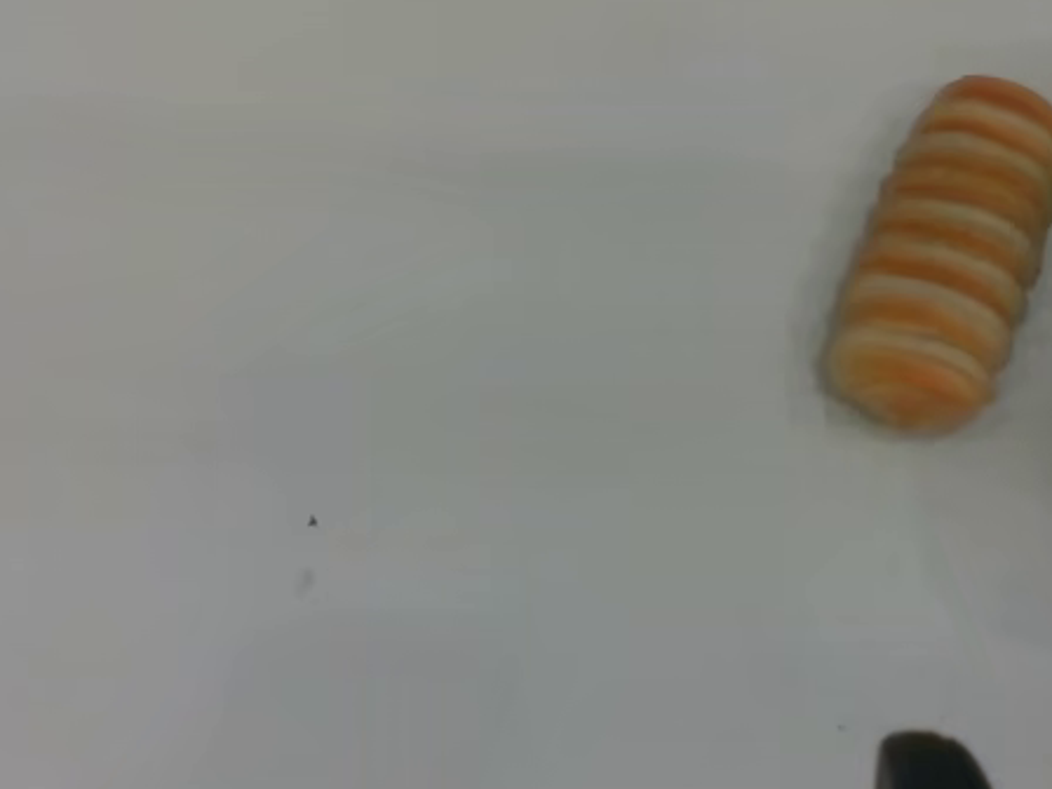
how wide is the bread, more than 0.1 m?
No
What is the distance between the camera and the bread? Use m. Digits only.
0.508
